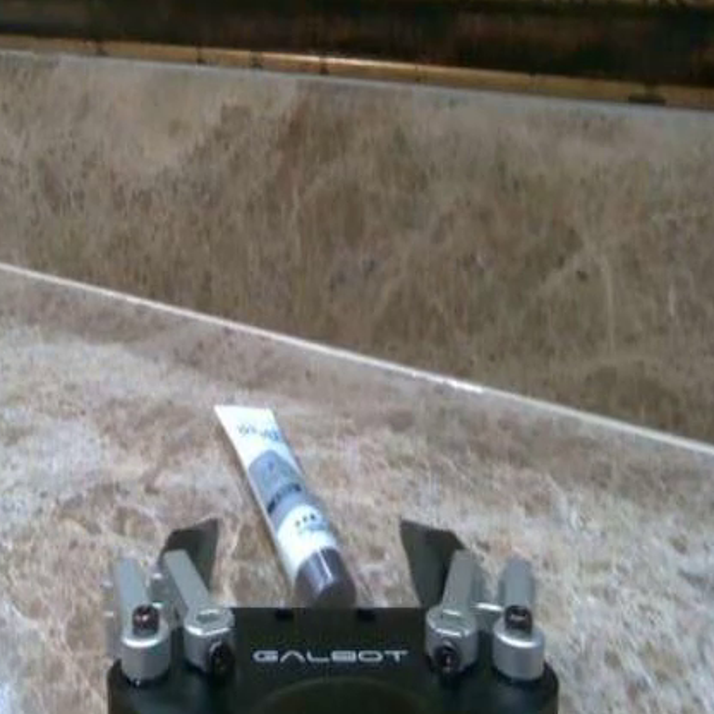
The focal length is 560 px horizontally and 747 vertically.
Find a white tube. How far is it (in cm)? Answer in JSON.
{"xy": [273, 474], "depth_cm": 25.0}
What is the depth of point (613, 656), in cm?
20.6
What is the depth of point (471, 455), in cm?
28.3
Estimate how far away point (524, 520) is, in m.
0.252
